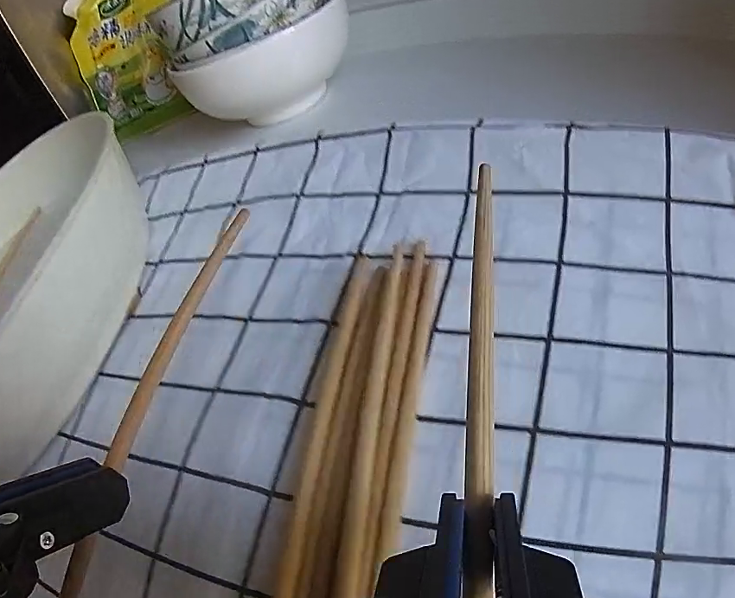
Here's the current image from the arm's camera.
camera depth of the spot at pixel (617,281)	7.9 inches
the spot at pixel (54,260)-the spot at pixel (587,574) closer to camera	the spot at pixel (587,574)
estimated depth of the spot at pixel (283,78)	12.9 inches
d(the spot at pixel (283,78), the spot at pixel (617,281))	9.7 inches
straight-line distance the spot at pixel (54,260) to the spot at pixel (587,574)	10.0 inches
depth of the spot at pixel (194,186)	13.5 inches
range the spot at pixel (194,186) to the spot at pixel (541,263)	9.3 inches
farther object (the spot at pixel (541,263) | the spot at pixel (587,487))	the spot at pixel (541,263)
